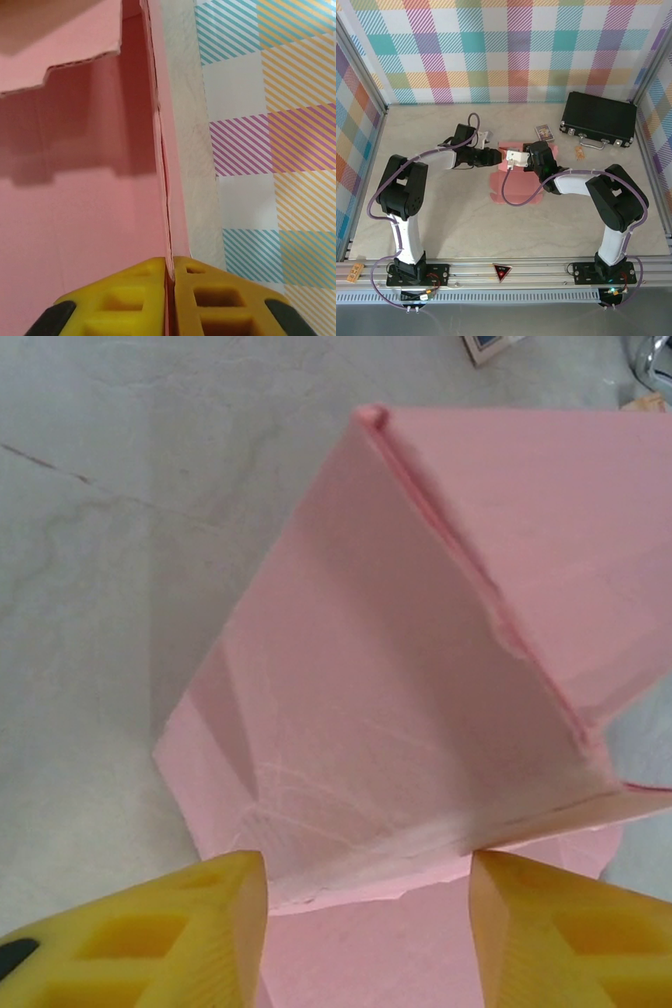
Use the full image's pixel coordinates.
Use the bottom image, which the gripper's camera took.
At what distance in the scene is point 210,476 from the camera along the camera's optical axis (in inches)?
5.79

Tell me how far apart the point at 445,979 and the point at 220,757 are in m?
0.13

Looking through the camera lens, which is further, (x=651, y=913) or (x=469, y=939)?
(x=469, y=939)

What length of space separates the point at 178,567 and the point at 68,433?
3.7 centimetres

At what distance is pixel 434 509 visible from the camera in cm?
6.2

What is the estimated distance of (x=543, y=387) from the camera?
0.846ft

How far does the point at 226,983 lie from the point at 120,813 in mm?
66

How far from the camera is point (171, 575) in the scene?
0.14 m

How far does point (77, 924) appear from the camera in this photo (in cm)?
6.8

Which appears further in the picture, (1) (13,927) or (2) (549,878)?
(1) (13,927)

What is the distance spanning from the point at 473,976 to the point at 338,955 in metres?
0.07

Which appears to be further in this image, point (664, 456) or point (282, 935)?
point (282, 935)

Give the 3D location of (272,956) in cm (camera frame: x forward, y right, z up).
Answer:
(14.4, -1.7, -7.5)

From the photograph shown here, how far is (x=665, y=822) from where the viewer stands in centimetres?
30.1

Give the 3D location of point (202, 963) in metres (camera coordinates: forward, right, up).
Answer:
(0.062, -0.015, -0.033)

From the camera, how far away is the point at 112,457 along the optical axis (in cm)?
13.2

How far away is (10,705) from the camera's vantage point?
115 mm

